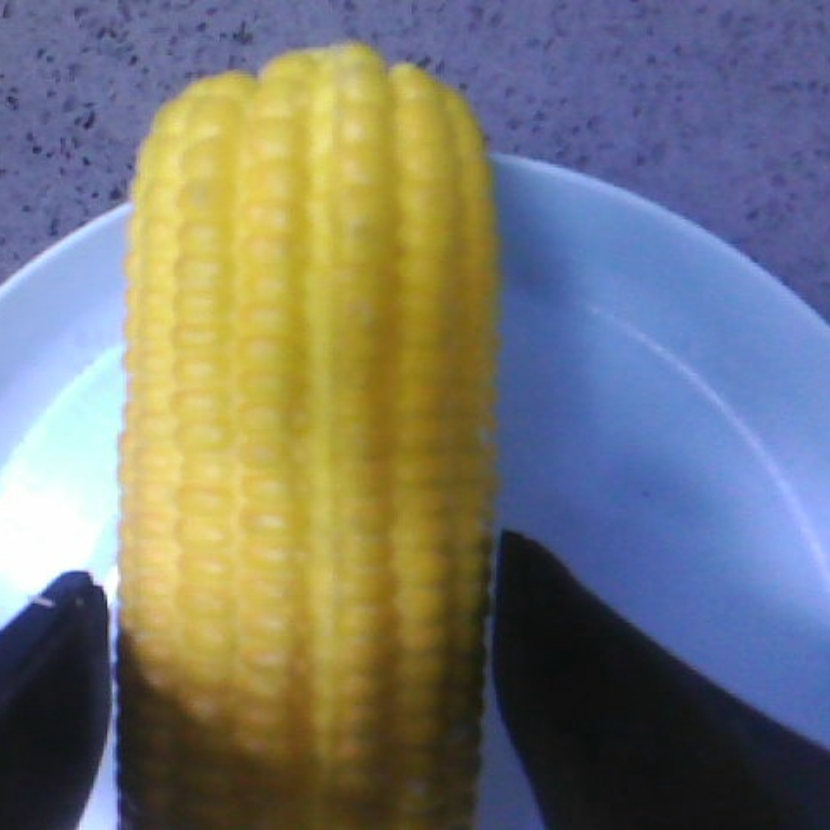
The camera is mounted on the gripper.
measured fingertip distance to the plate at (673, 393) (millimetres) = 76
